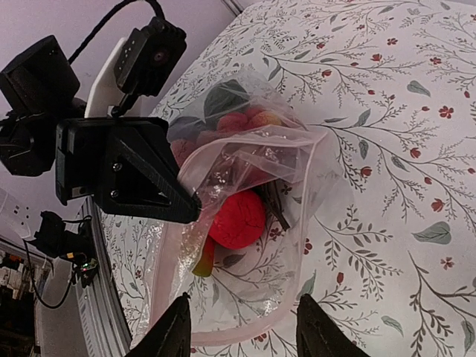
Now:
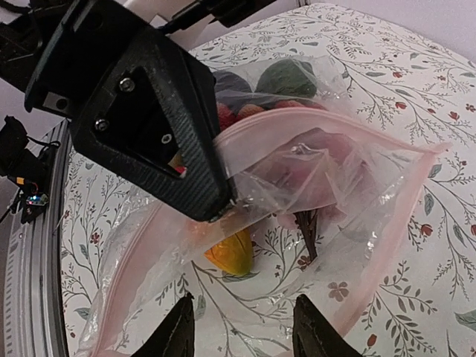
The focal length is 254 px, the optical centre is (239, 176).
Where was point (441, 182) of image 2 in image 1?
[372, 125]
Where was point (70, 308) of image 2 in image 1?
[135, 330]
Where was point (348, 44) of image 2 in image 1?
[277, 37]
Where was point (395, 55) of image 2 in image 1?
[317, 27]
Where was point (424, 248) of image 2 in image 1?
[367, 188]
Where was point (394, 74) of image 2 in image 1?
[318, 46]
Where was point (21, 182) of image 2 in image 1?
[72, 256]
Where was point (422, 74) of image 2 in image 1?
[342, 32]
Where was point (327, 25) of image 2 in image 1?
[258, 26]
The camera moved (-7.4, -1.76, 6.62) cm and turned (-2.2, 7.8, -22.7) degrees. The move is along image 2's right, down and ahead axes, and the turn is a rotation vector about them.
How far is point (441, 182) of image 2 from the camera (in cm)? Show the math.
In image 1: (372, 125)
Lens distortion: too large to triangulate
Estimated depth ≈ 19.1 cm
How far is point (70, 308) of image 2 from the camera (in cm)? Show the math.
In image 1: (135, 330)
Lens distortion: too large to triangulate
Estimated depth ≈ 21.7 cm
